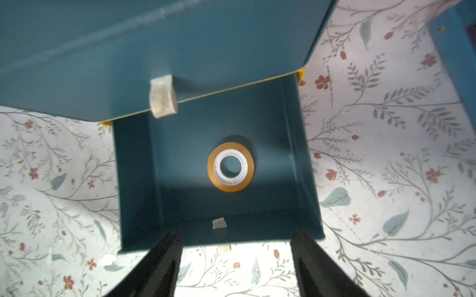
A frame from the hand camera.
Before the grasp: does the white core fit within a 20 mm grip aperture? Return a boolean.
false
